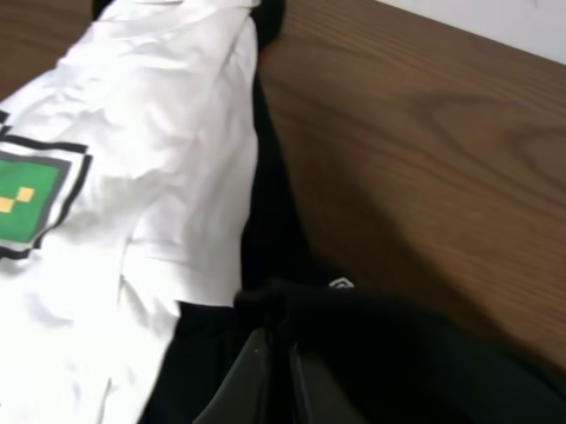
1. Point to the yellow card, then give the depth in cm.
Not in frame.
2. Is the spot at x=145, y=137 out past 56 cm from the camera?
Nope.
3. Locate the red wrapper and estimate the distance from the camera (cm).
Can't see any red wrapper.
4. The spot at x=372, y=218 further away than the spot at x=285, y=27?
Nope.
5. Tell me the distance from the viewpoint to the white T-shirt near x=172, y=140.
25.5 cm.
